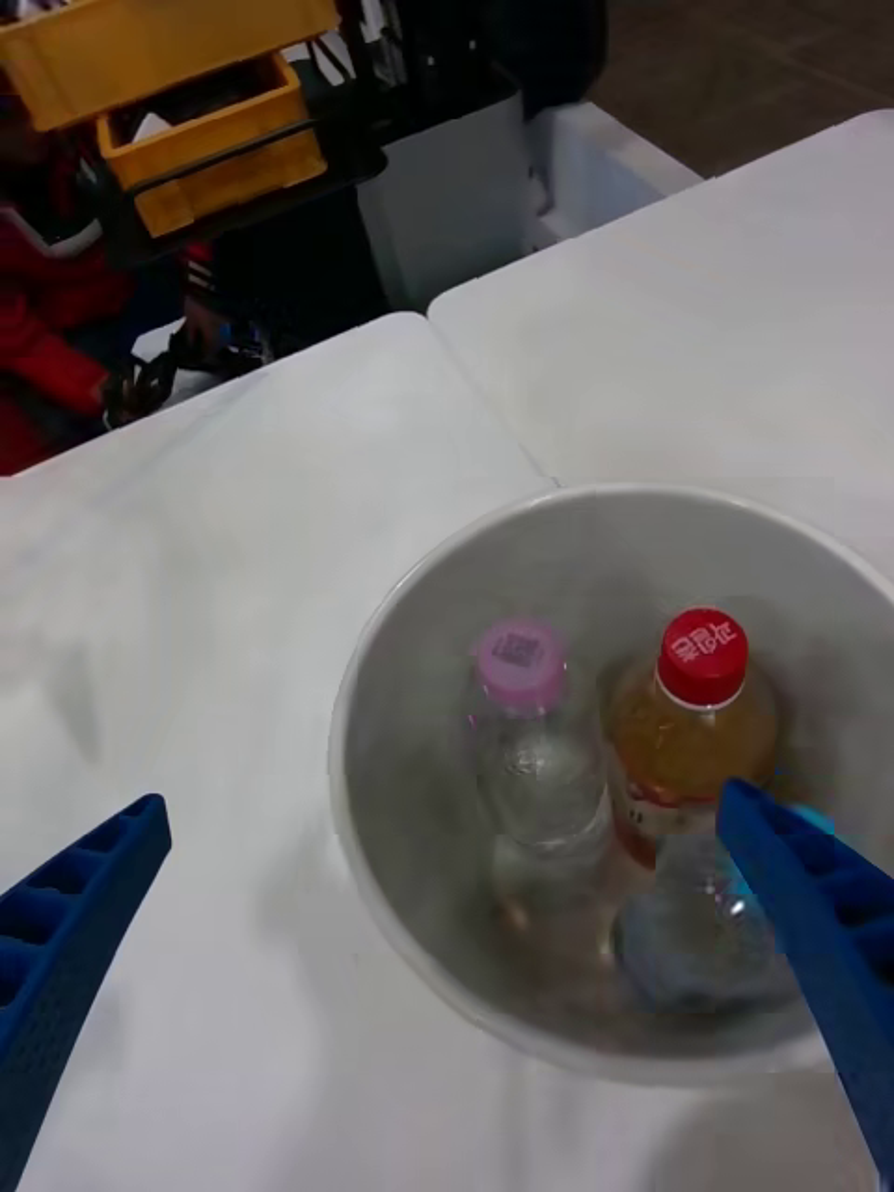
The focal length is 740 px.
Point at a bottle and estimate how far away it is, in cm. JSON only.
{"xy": [671, 738], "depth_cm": 29.5}
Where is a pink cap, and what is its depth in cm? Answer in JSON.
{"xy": [522, 663], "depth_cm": 27.4}
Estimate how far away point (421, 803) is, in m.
0.313
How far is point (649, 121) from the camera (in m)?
2.279
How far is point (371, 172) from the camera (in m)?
1.029
